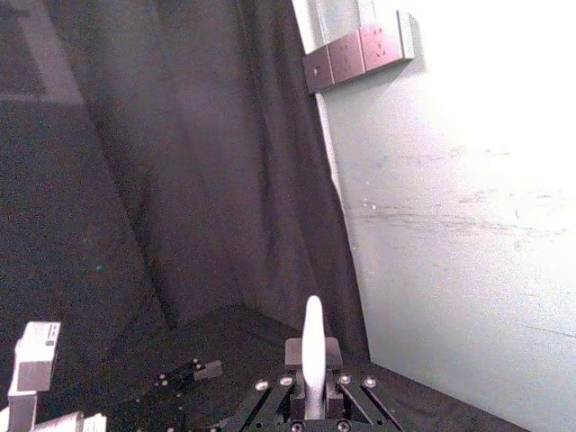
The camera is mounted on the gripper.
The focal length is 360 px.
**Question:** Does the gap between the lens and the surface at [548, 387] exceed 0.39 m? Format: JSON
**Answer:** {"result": true}

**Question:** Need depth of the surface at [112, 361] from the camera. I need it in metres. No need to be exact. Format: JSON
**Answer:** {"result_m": 0.76}

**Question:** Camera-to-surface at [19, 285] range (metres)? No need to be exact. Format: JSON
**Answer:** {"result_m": 0.67}

